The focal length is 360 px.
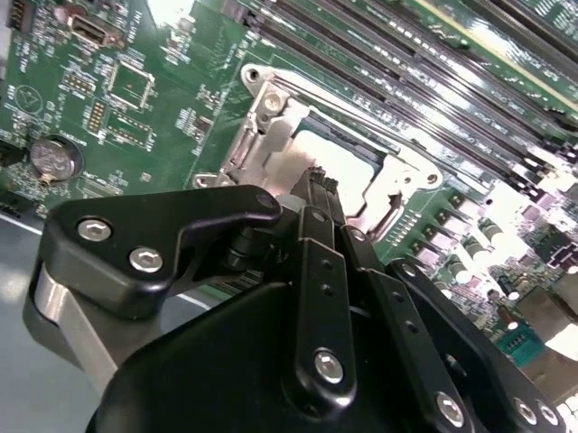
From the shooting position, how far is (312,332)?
7.1 cm

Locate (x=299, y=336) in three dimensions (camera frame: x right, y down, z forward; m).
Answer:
(0.002, 0.024, 0.068)

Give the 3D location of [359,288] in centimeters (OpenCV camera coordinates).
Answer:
(2.1, 2.2, 10.4)

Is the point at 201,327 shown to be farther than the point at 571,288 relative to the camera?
No

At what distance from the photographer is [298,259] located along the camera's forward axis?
0.312ft

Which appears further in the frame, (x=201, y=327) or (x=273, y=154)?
(x=273, y=154)

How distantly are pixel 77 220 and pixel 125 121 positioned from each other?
102mm

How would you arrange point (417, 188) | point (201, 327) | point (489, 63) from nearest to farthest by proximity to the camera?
point (201, 327) < point (489, 63) < point (417, 188)

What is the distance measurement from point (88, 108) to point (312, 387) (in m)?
0.157

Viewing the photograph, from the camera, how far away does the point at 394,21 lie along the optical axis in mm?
136

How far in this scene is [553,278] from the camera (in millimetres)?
191

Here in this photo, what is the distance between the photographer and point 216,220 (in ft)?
0.318

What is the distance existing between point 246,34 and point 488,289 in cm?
17.9

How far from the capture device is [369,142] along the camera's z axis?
0.158 meters

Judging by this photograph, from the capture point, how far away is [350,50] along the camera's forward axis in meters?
0.141

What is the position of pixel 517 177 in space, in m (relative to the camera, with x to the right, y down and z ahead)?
(0.103, -0.016, 0.160)

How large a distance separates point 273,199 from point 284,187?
44 mm

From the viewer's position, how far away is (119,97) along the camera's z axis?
15.7 centimetres

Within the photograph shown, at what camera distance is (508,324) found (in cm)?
19.2

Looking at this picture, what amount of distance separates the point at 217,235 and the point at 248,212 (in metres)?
0.012

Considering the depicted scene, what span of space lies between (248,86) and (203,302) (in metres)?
0.124

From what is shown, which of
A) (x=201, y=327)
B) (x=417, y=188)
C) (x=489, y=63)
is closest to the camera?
(x=201, y=327)

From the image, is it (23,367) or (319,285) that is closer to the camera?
(319,285)
